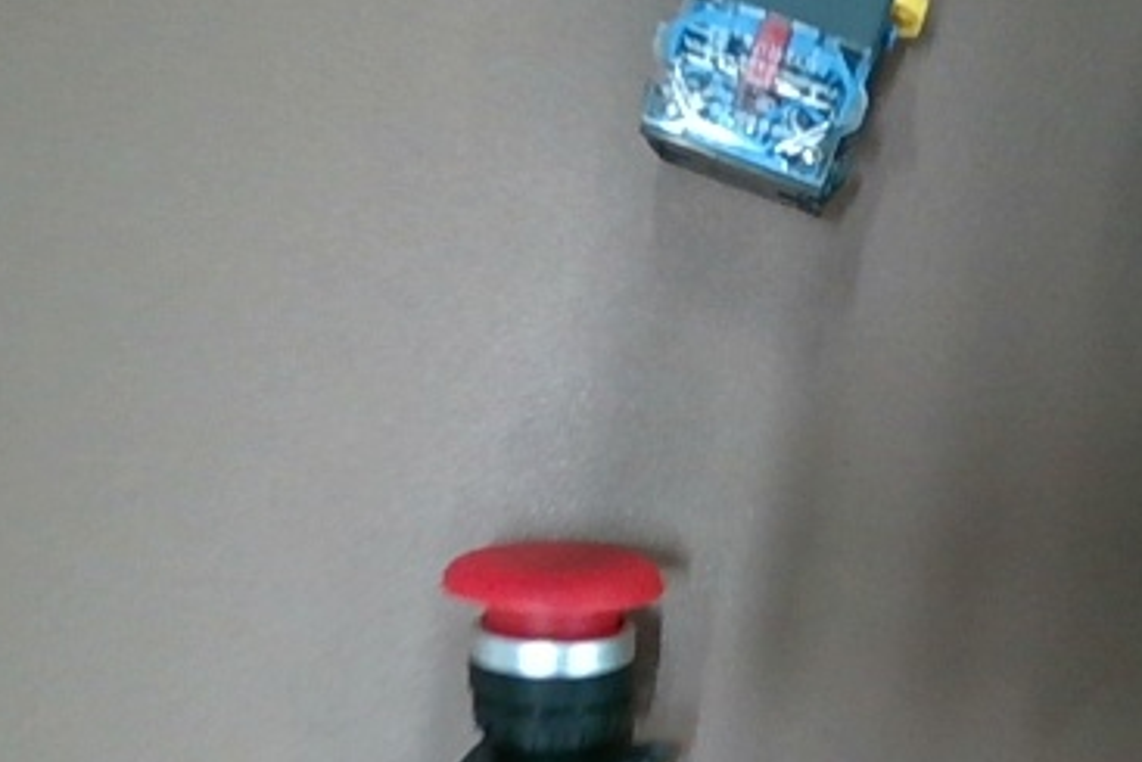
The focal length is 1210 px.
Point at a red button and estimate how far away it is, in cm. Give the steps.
Location: (542, 589)
Edge pixels: (446, 590), (661, 590)
Size in pixels = 661 - 446 = 215 px
Physical size ≈ 3.6 cm
Distance from the camera = focal length * physical size / size in pixels = 1210 * 3.6 / 215 = 20.3 cm
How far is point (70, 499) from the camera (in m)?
0.233
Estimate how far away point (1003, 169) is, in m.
0.222
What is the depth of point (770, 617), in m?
0.229
